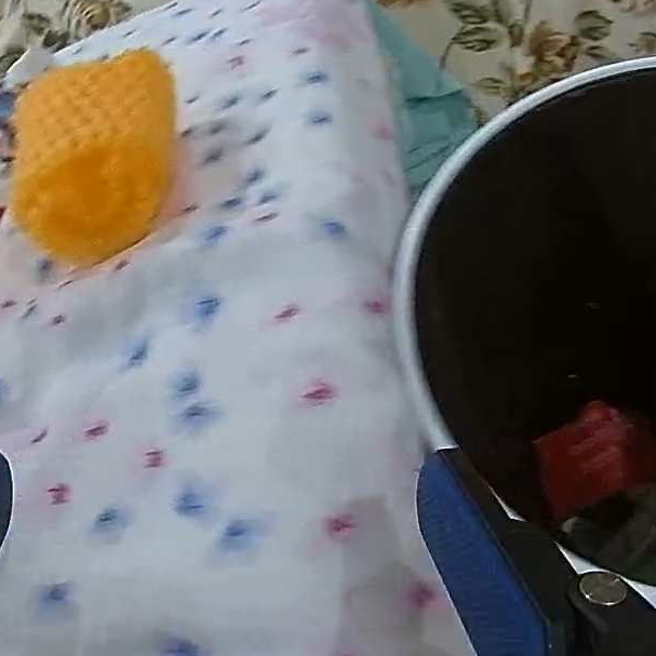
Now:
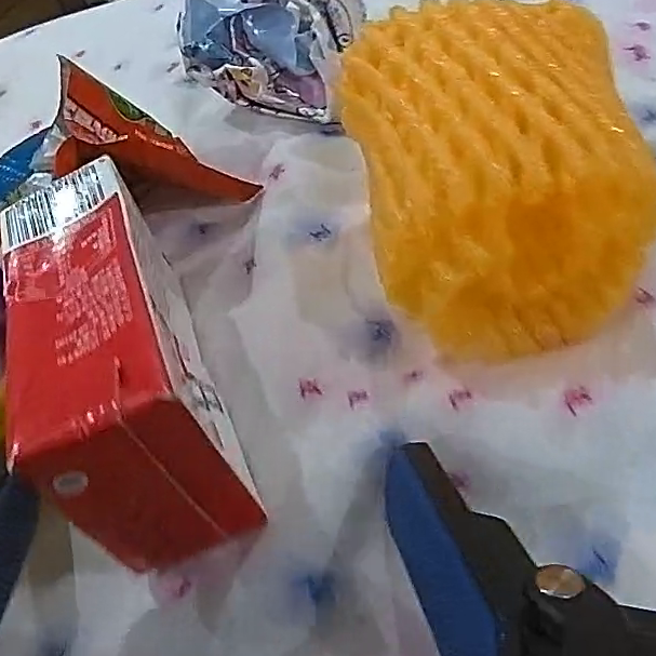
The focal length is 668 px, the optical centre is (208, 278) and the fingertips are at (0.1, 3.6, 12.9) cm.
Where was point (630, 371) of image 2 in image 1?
[154, 244]
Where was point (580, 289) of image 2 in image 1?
[124, 209]
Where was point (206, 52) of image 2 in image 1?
out of view
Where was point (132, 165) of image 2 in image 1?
out of view
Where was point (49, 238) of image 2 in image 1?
out of view
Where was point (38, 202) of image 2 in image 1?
out of view
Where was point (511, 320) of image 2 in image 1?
[96, 237]
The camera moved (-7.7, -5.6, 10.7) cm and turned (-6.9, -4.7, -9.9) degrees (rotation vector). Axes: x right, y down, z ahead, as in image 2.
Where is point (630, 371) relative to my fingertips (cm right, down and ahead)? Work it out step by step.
In image 1: (154, 244)
Lens distortion: too large to triangulate
Estimated depth ≈ 11.3 cm
Right of the camera ≈ 8.4 cm
Down from the camera ≈ 1.8 cm
From the fingertips = (right, down, depth) − fingertips = (8.4, 1.8, 11.3) − (0.1, 3.6, 12.9) = (8.3, -1.8, -1.6) cm
Between the fingers? no
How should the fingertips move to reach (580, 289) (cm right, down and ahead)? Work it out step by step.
In image 1: (124, 209)
Lens distortion: too large to triangulate
Estimated depth ≈ 11.3 cm
Right of the camera ≈ 7.1 cm
Down from the camera ≈ 0.2 cm
From the fingertips = (right, down, depth) − fingertips = (7.1, 0.2, 11.3) − (0.1, 3.6, 12.9) = (7.0, -3.4, -1.6) cm
Between the fingers? no
